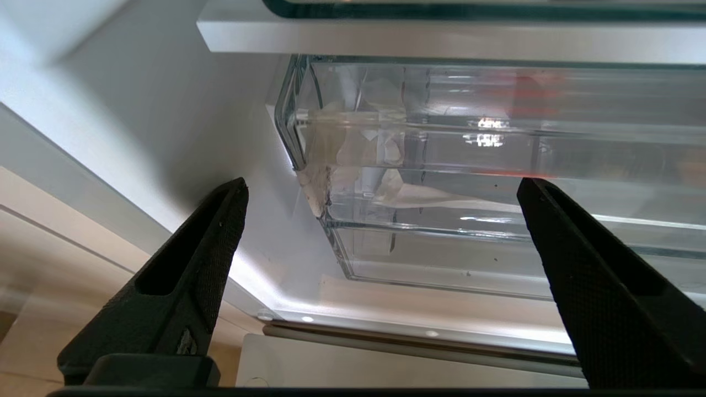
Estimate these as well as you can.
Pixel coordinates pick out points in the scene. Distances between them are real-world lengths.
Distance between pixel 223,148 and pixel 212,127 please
~0.7 cm
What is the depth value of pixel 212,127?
~10.7 cm
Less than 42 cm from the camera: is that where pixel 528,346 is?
Yes
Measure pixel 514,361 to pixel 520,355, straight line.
~0.5 cm
